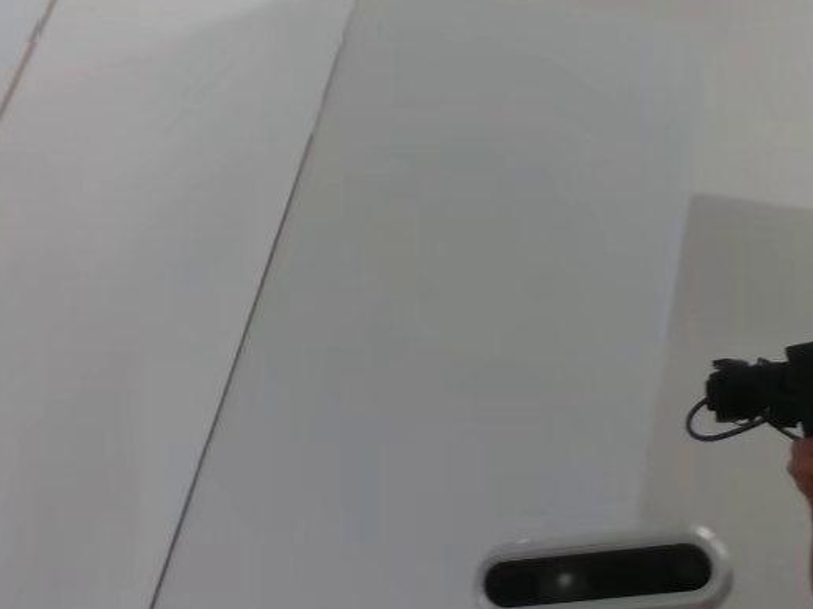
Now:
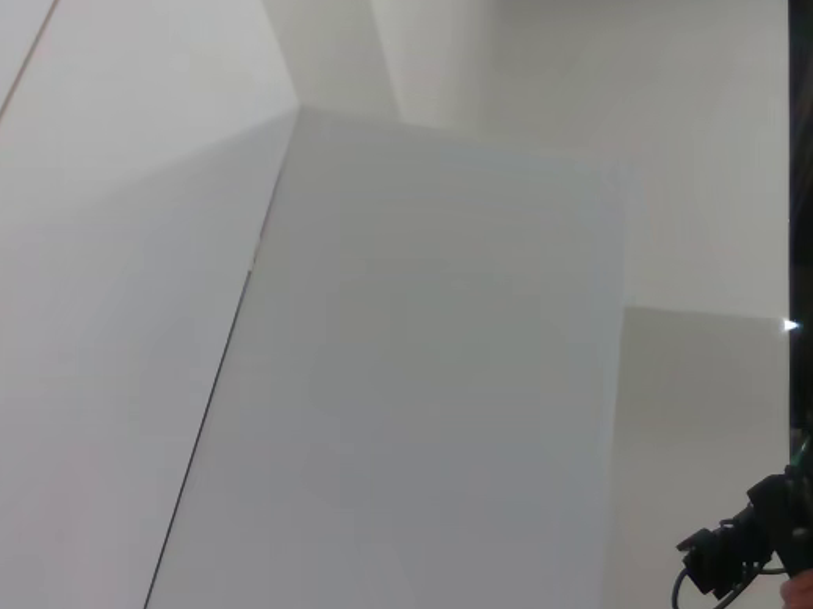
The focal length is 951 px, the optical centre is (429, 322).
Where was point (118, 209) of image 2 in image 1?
[186, 60]
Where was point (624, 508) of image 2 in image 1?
[664, 396]
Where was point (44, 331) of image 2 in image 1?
[113, 181]
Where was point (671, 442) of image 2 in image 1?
[717, 335]
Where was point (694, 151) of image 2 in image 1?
[771, 34]
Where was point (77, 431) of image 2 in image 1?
[143, 283]
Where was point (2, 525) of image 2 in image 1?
[72, 368]
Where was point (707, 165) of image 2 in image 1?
[783, 50]
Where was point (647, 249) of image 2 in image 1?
[712, 137]
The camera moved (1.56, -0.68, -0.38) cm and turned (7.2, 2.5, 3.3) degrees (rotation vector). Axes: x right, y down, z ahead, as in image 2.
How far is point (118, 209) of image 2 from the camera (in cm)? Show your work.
In image 1: (186, 60)
Lens distortion: small
With the camera's turn undone = (186, 60) rotated by (-7.2, -2.5, -3.3) degrees = (137, 198)
Disparity in x = 137 - 118 = 19 px
Pixels from centre = 137 - 429 = -292 px
Depth = (focal length · move right - pixels from centre · move ahead) / disparity = (951 · 1.56 - (-292) · (-0.38)) / 19 = (1483.56 - 110.96) / 19 = 1372.6 / 19 = 72.2 cm
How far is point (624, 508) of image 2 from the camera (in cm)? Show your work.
In image 1: (664, 396)
Lens distortion: small
With the camera's turn undone = (664, 396) rotated by (-7.2, -2.5, -3.3) degrees = (631, 504)
Disparity in x = 631 - 624 = 7 px, too small to triangulate
Depth by eye ≈ 194.9 cm
